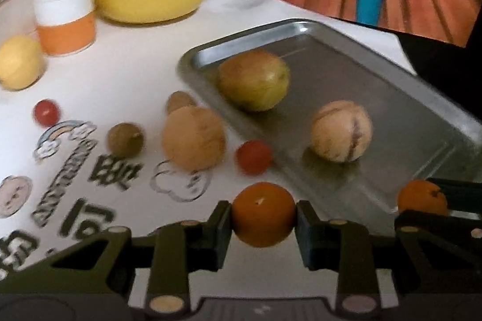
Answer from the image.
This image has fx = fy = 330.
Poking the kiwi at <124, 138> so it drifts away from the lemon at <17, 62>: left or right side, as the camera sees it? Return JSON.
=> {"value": "left"}
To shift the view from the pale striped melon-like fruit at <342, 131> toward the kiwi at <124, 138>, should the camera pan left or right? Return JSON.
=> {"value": "left"}
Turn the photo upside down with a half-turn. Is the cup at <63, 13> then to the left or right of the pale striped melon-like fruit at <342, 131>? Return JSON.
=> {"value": "right"}
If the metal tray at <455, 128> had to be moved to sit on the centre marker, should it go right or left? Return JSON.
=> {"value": "left"}
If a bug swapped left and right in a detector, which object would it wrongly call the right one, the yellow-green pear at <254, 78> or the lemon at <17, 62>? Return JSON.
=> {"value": "the lemon"}
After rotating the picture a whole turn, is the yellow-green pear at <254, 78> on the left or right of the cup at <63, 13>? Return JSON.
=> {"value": "right"}
